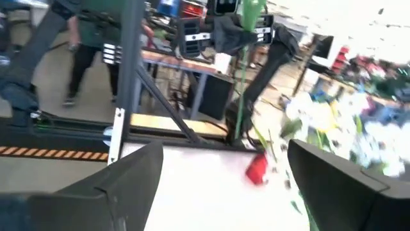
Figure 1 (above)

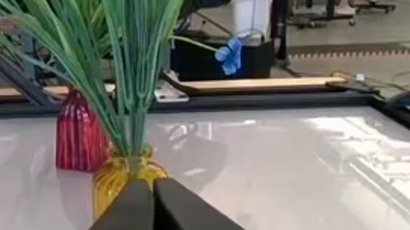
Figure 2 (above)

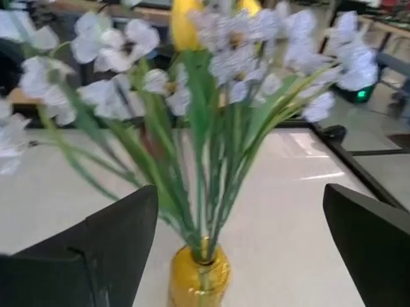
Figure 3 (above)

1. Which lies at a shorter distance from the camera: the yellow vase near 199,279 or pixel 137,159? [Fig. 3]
pixel 137,159
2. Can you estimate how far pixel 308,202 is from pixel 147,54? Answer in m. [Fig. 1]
roughly 1.878 metres
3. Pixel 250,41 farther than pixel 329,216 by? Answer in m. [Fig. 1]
roughly 0.267 metres
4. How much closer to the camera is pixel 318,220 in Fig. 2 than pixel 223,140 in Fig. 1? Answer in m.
0.247 metres
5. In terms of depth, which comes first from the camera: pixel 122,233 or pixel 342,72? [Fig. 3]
pixel 122,233
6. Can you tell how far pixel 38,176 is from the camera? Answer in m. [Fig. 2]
roughly 0.540 metres
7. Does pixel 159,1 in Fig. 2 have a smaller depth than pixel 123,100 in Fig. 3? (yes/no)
no
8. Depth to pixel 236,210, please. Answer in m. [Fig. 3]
roughly 0.449 metres
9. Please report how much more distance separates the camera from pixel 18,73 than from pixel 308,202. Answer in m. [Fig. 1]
roughly 0.410 metres
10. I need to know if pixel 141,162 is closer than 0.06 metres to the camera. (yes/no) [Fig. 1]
no
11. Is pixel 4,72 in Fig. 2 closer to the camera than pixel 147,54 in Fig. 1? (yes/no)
yes
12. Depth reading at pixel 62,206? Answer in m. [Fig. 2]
roughly 0.480 metres
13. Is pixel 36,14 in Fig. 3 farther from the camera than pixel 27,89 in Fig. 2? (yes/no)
yes
